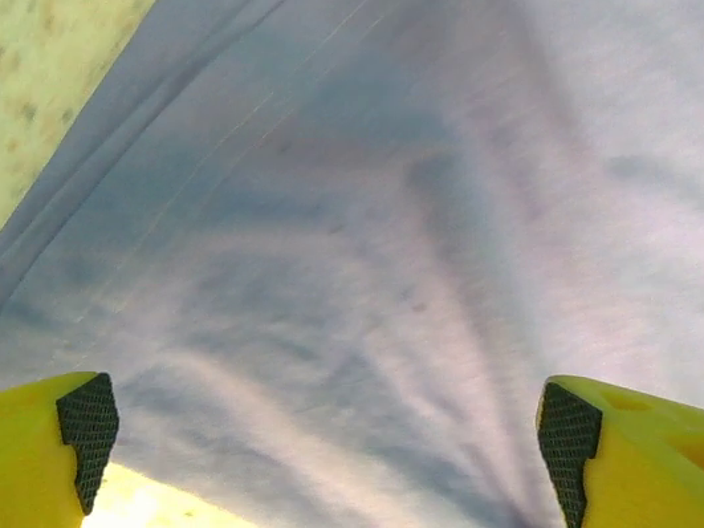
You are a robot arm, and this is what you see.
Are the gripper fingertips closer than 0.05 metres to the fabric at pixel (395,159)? no
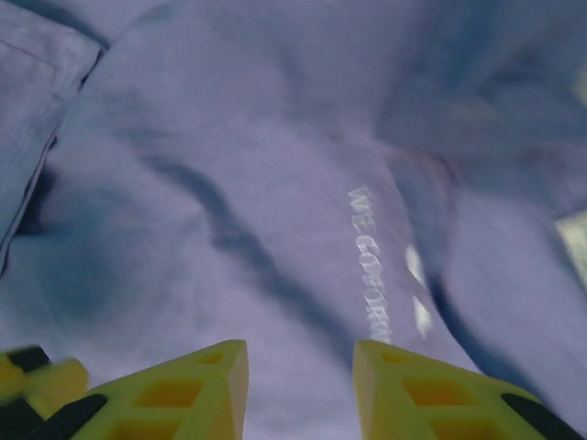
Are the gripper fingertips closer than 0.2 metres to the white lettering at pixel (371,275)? yes
